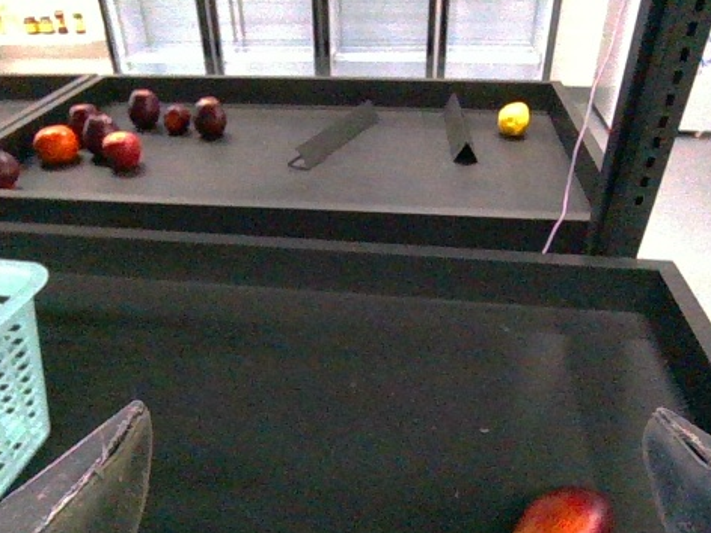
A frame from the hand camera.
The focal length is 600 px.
Determine whether the spot at pixel <506, 512> or the dark post at <651, 91> is closer to the camera.
the spot at pixel <506, 512>
Which is the closer of the two, the spot at pixel <112, 467> or the spot at pixel <683, 312>?
the spot at pixel <112, 467>
Given the spot at pixel <678, 15> and the spot at pixel <321, 160>, return the one farther from the camera.
the spot at pixel <321, 160>
Give the depth of the spot at pixel <443, 94> relative to the camera. In inches, please.
57.4 in
does the camera sit more than 20 in from the spot at pixel <591, 404>
yes
